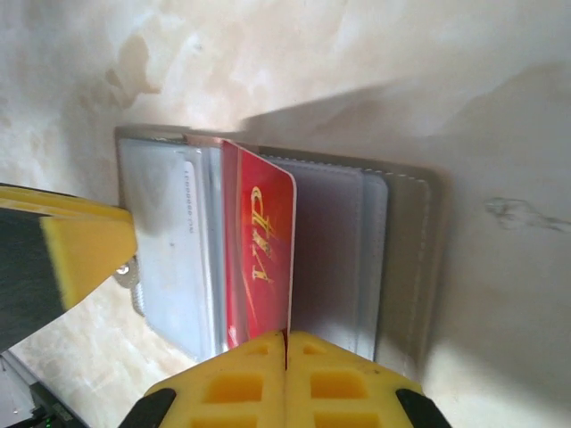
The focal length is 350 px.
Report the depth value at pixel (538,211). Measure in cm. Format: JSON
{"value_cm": 7.4}
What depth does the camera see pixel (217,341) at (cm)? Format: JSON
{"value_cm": 14.6}
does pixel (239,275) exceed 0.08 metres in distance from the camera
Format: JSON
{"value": true}
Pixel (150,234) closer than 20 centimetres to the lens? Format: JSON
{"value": true}
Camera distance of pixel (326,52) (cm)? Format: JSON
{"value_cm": 9.6}
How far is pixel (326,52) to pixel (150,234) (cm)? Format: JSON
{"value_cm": 11.3}
